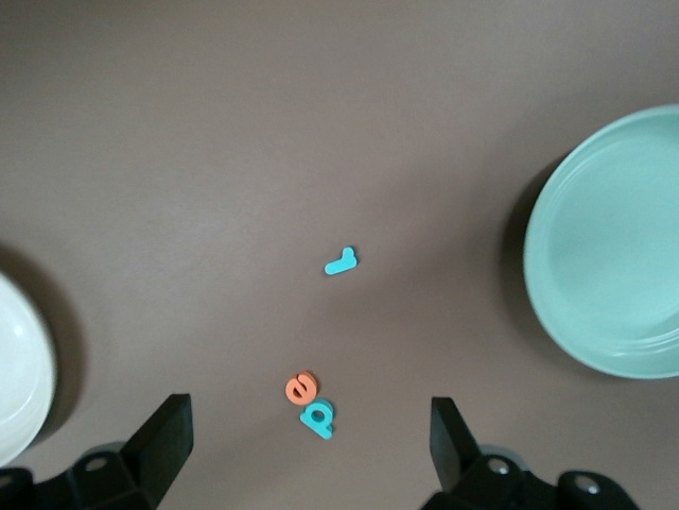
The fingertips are 0.172 metres off the table.
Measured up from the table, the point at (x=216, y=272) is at 0.000 metres.
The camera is 0.325 metres above the table.
